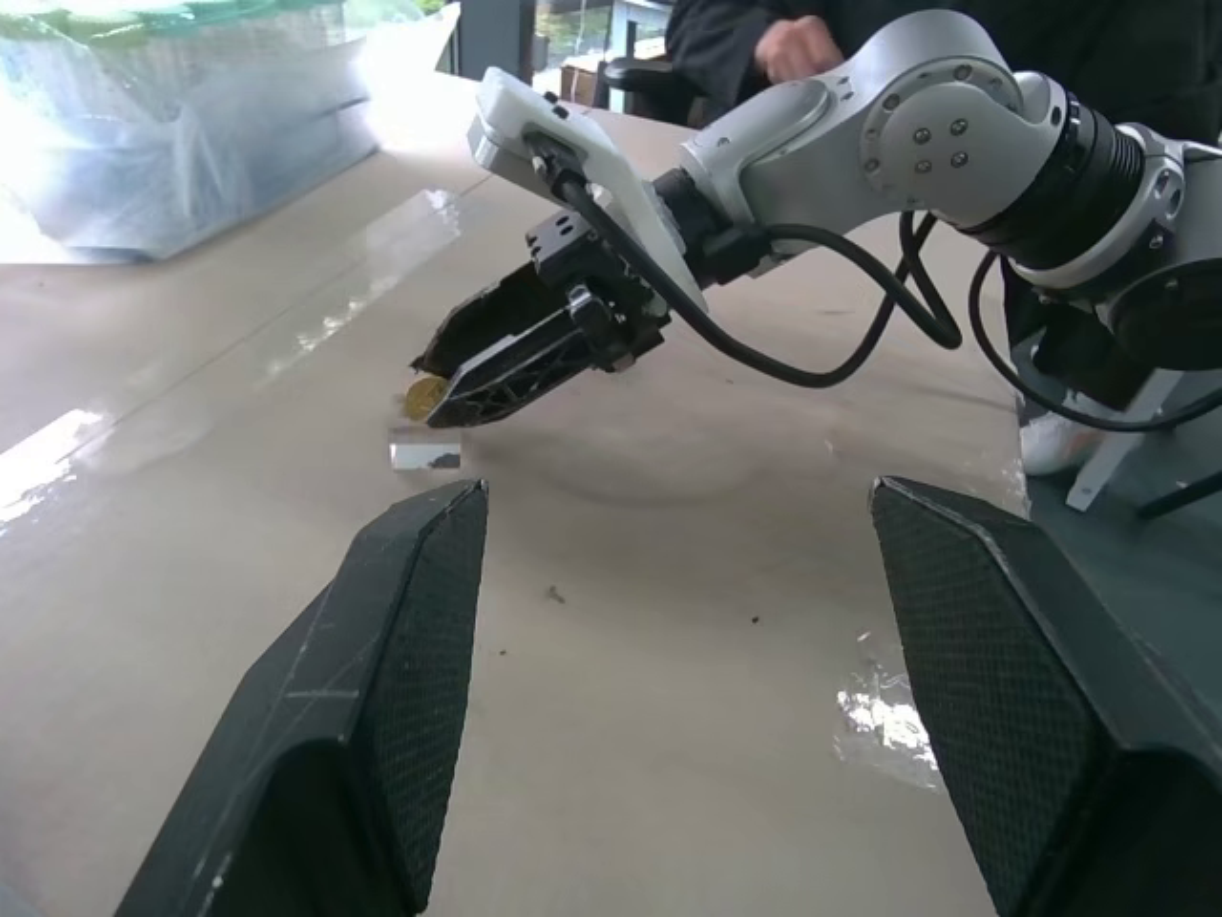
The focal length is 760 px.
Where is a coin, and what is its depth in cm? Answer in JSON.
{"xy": [424, 396], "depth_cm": 29.5}
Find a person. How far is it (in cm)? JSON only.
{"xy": [766, 37], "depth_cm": 83.1}
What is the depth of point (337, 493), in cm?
29.1
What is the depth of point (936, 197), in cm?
26.3
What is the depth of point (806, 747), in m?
0.22
